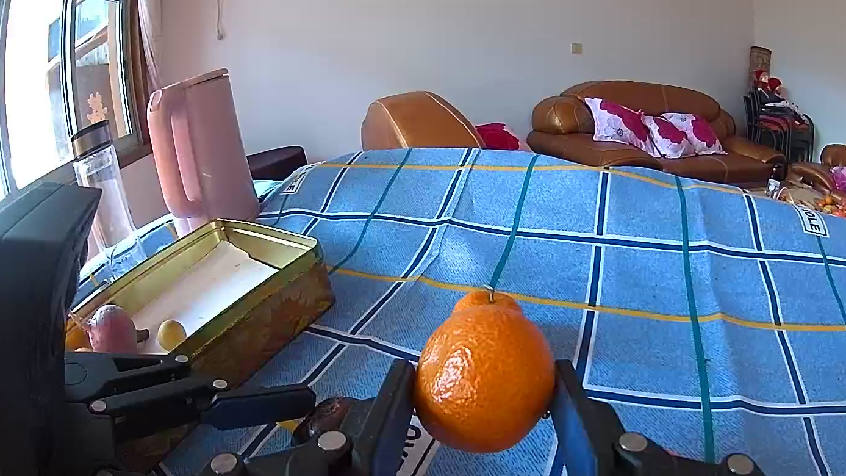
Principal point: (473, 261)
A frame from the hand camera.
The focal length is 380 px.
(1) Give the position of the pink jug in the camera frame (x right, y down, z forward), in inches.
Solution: [-13.6, -6.0, 13.6]
